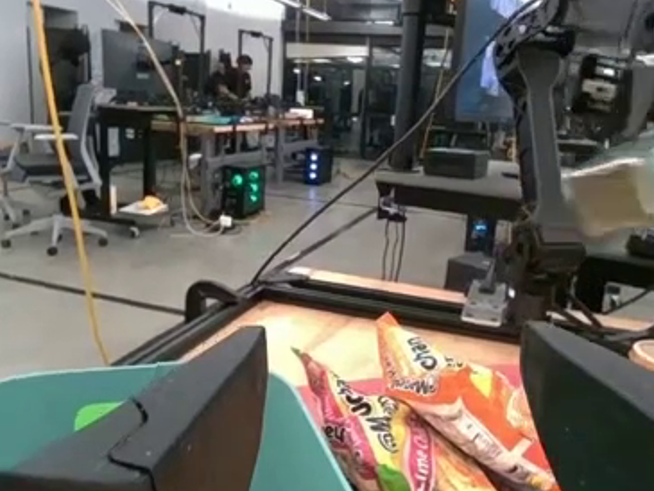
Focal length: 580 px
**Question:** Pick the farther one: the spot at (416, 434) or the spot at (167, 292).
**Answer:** The spot at (167, 292).

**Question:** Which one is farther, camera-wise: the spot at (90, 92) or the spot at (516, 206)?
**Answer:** The spot at (90, 92).

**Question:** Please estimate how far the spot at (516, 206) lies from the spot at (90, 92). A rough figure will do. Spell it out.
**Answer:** Eleven feet.

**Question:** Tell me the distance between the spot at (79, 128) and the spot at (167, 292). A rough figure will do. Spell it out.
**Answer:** Four feet.

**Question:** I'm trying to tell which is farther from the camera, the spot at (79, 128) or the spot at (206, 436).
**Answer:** The spot at (79, 128).

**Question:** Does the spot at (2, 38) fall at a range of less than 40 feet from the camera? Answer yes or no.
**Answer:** Yes.

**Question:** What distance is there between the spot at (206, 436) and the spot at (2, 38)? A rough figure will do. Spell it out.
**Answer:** Twenty-two feet.

